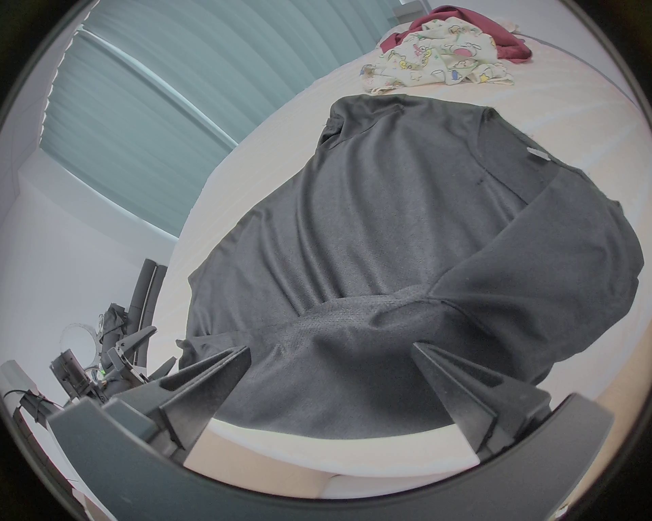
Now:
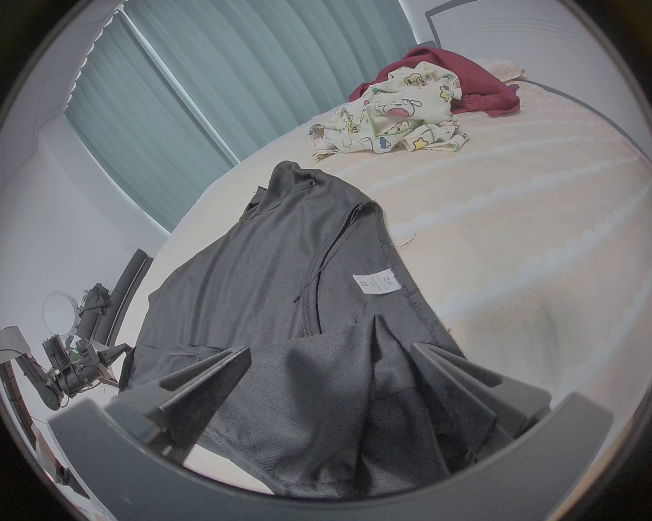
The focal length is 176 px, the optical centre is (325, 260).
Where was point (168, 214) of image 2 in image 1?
[170, 218]
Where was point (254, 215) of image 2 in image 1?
[337, 143]
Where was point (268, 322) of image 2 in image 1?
[466, 204]
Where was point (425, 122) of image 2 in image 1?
[483, 62]
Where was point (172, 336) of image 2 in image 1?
[268, 301]
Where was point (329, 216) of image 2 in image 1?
[453, 122]
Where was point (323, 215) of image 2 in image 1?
[445, 122]
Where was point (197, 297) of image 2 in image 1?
[305, 233]
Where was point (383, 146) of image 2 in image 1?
[454, 77]
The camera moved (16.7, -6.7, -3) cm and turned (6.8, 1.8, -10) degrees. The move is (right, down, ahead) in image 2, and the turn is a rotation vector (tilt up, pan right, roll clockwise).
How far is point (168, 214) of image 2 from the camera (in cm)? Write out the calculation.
Match in image 1: (170, 218)
Lens distortion: too large to triangulate
Depth ≈ 178.0 cm
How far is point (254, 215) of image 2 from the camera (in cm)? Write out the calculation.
Match in image 1: (337, 143)
Lens distortion: too large to triangulate
Depth ≈ 29.3 cm
